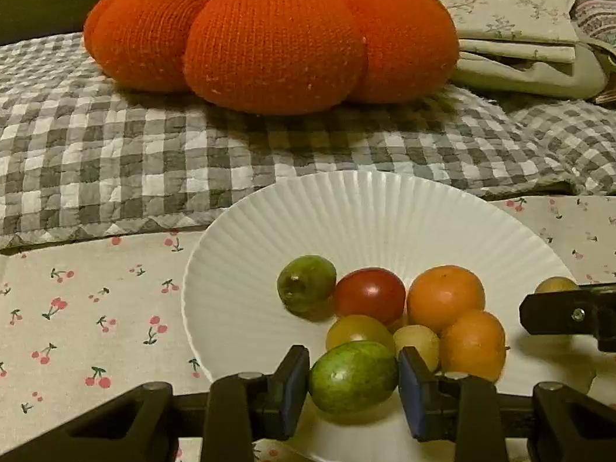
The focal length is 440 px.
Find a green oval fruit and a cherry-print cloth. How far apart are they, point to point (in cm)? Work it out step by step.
Green oval fruit: at (358, 373), depth ≈ 14.4 cm
Cherry-print cloth: at (7, 345), depth ≈ 18.6 cm
Gap across the image ≈ 19.9 cm
Depth gap = 18.6 - 14.4 = 4.2 cm
Distance = √(gap across the image² + depth gap²) = √(19.9² + 4.2²) = 20.3 cm
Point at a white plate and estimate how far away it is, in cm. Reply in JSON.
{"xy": [400, 223], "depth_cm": 28.1}
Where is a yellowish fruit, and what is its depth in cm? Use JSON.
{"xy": [475, 340], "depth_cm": 18.3}
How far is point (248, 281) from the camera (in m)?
0.22
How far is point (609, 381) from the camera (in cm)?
22.3
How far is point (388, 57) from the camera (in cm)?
29.8
